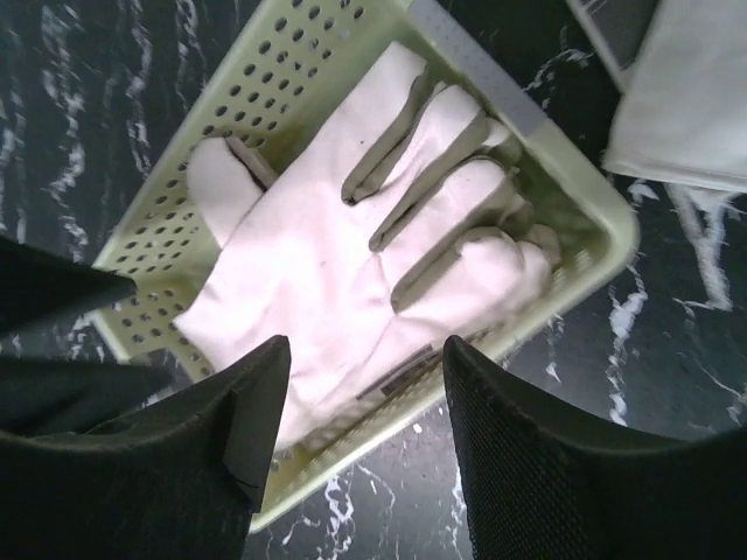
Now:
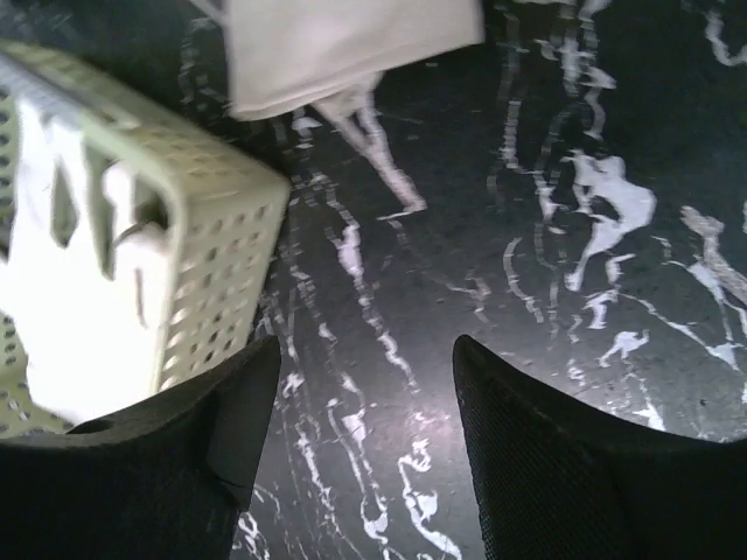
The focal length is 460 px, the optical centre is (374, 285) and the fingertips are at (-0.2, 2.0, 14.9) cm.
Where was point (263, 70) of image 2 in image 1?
[659, 139]
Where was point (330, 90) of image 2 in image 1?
[717, 187]
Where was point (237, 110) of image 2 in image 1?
[614, 160]
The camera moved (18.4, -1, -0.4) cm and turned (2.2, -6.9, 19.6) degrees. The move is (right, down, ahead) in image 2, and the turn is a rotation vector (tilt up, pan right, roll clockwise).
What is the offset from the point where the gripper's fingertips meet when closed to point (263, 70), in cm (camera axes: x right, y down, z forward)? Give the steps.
Match in image 1: (659, 139)
Lens distortion: small
Without the rotation = (659, 139) rotated by (-2.2, 6.9, -19.6) degrees = (666, 45)
Shift in x = 666 - 263 = 403 px
Pixels from centre = 666 - 374 = 292 px
Depth = (focal length · move right - pixels from centre · move ahead) / shift = (460 · 18.4 - 292 · (-0.4)) / 403 = (8464 - (-116.8)) / 403 = 8580.8 / 403 = 21.3 cm
Right of the camera ≈ -5.2 cm
Down from the camera ≈ -10.1 cm
Offset = (right, down, depth) - fingertips = (-5.2, -10.1, 21.3) - (-0.2, 2.0, 14.9) = (-5.0, -12.1, 6.4) cm
If I closed now, would that point be between the fingertips? no
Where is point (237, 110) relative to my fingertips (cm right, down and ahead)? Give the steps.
Match in image 1: (614, 160)
Lens distortion: small
Without the rotation = (614, 160) rotated by (-2.2, 6.9, -19.6) degrees = (627, 84)
Shift in x = 627 - 237 = 390 px
Pixels from centre = 627 - 374 = 253 px
Depth = (focal length · move right - pixels from centre · move ahead) / shift = (460 · 18.4 - 253 · (-0.4)) / 390 = (8464 - (-101.2)) / 390 = 8565.2 / 390 = 22.0 cm
Right of the camera = (x - centre x) · depth / focal length = (237 - 374) · 22.0 / 460 = -6.6 cm
Down from the camera = (y - centre y) · depth / focal length = (110 - 285) · 22.0 / 460 = -8.4 cm
Offset = (right, down, depth) - fingertips = (-6.6, -8.4, 22.0) - (-0.2, 2.0, 14.9) = (-6.4, -10.4, 7.1) cm
If I closed now, would that point be between the fingertips? no
